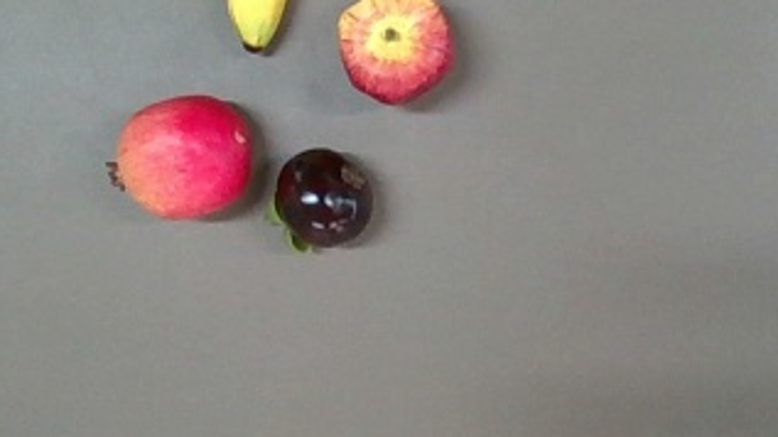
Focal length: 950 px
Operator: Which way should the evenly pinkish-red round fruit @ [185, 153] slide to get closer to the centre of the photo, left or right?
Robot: right
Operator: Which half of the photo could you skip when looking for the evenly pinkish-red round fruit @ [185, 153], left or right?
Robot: right
